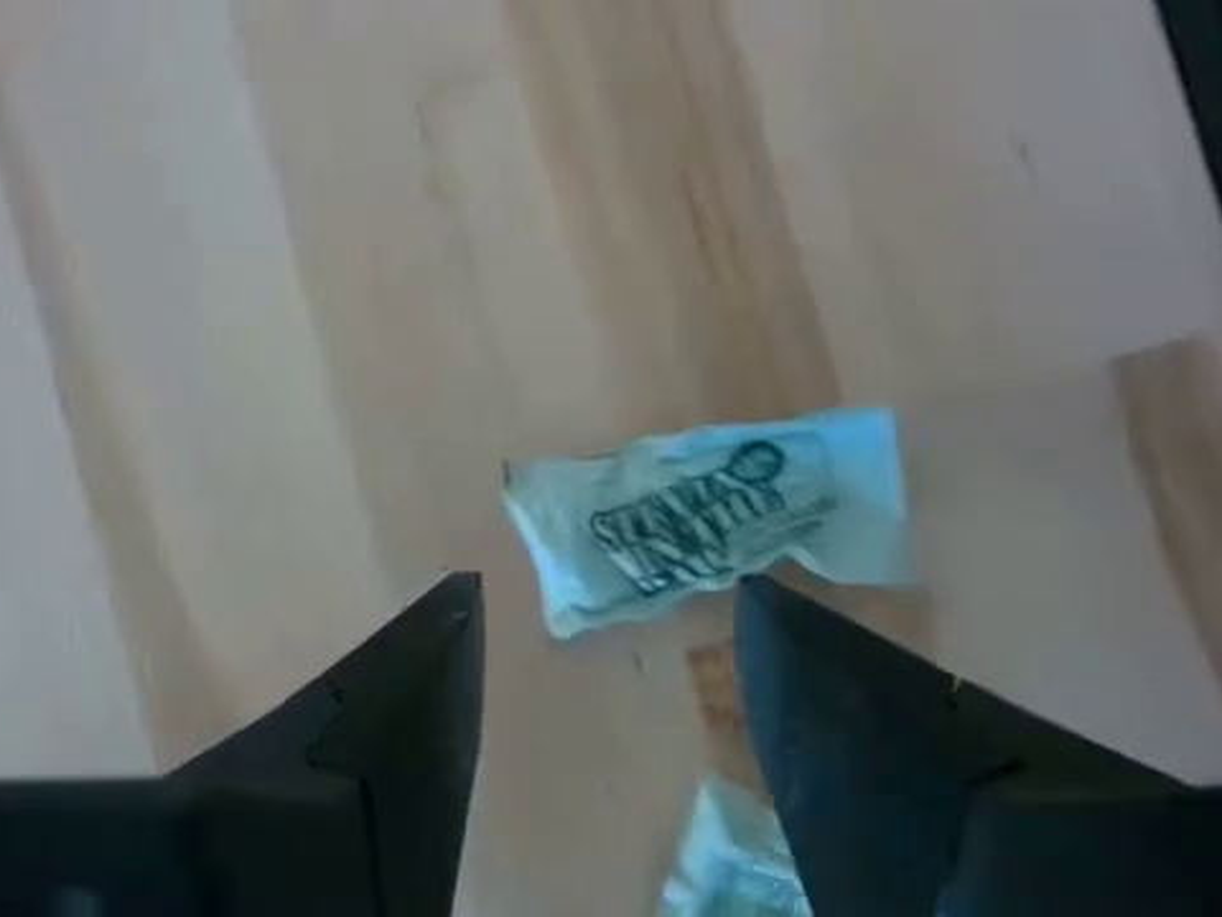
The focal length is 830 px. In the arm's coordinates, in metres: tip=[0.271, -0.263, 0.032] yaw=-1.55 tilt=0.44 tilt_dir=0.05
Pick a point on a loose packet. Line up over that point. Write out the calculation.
Loose packet: at (716, 518)
Where the gripper would land: (605, 601)
Offset right in the picture ~ 0.017 m
Offset up in the picture ~ 0.013 m
Picture right, in the arm's axes = (cos(yaw), sin(yaw)) = (cos(-1.55), sin(-1.55)) = (0.021, -1.000)
Picture up, in the arm's axes = (-sin(yaw), cos(yaw)) = (1.000, 0.021)
Move = offset right * picture right + offset up * picture up = 0.017 * (0.021, -1.000) + 0.013 * (1.000, 0.021) = (0.013, -0.017) m
New position = tip + move = (0.271, -0.263) + (0.013, -0.017) = (0.284, -0.280) m
Length of the move = sqrt(0.013**2 + (-0.017)**2) = 0.021 m
Already lined up (within 0.02 m)? 0.021 >= 0.02, so no
